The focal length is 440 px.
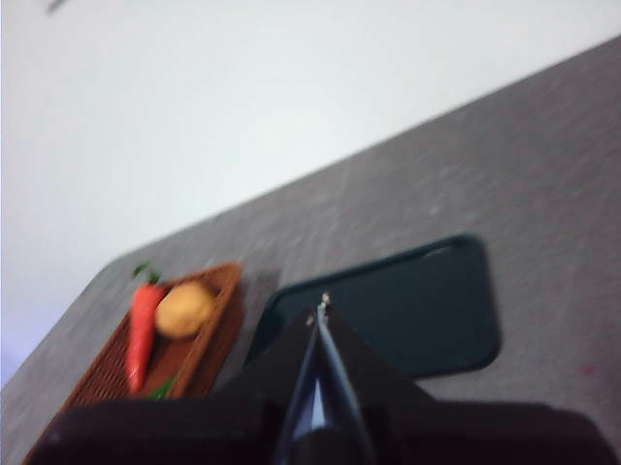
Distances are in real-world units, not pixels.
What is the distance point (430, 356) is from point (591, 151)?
289mm

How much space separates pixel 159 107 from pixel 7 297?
32.57 inches

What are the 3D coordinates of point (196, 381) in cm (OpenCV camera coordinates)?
(-12.6, 15.6, 45.6)

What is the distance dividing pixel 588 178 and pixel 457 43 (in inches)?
13.23

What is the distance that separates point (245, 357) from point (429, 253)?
0.767 feet

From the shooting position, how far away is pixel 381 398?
0.258 ft

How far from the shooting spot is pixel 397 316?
0.424 m

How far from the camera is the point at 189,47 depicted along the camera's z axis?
0.746 m

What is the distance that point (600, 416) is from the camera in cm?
27.2

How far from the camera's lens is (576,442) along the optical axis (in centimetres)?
5.3

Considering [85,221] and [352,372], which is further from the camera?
[85,221]

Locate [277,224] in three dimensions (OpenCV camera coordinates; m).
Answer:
(-0.068, -0.012, 0.741)

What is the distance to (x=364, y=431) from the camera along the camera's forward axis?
72mm

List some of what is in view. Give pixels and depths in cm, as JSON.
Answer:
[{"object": "dark tray", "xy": [417, 305], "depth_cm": 42.0}]

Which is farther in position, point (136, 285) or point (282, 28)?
point (136, 285)

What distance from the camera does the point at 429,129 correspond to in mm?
719

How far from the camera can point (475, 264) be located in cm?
42.1

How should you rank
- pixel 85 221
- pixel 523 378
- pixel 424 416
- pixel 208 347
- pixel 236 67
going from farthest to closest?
pixel 85 221
pixel 236 67
pixel 208 347
pixel 523 378
pixel 424 416
